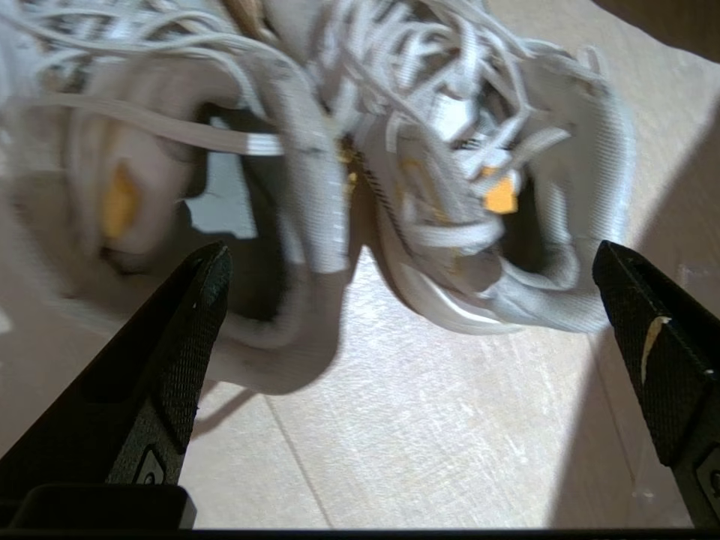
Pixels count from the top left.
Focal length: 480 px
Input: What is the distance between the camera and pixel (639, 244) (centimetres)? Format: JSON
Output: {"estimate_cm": 32.6}
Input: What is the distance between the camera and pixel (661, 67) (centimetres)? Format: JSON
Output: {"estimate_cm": 31.5}
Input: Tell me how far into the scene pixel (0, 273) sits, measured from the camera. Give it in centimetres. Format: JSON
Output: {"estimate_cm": 23.6}
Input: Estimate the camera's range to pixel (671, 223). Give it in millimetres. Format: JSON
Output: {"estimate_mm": 331}
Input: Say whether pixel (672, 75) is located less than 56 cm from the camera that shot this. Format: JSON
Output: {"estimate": true}
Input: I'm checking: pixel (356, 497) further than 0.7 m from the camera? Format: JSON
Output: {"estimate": false}
